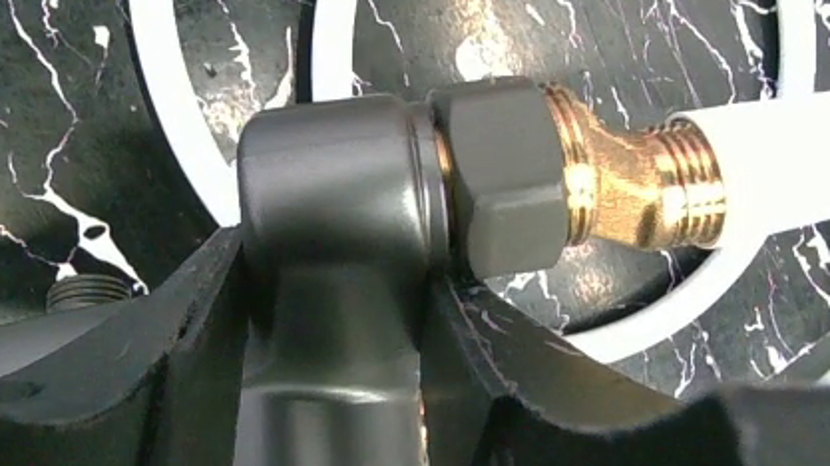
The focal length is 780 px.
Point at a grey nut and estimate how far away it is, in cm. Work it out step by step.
Location: (500, 132)
Opposite edges: (487, 82), (523, 272)
Apparent span = √((523 − 487)² + (272 − 82)²) = 193 px
Real span ≈ 2.8 cm
Depth = focal length × real span / apparent span = 780 × 2.8 / 193 = 11.3 cm
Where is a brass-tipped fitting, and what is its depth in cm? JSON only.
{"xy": [645, 188], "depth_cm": 11.4}
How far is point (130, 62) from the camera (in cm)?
26.3
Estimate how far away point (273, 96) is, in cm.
27.9
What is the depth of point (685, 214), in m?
0.115
